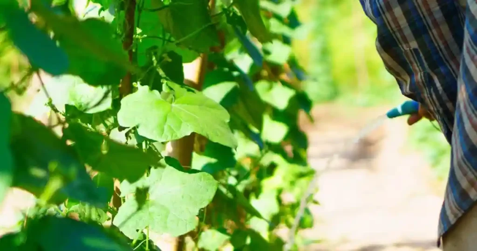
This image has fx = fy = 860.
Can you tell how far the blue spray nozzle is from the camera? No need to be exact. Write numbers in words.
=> two hundred centimetres
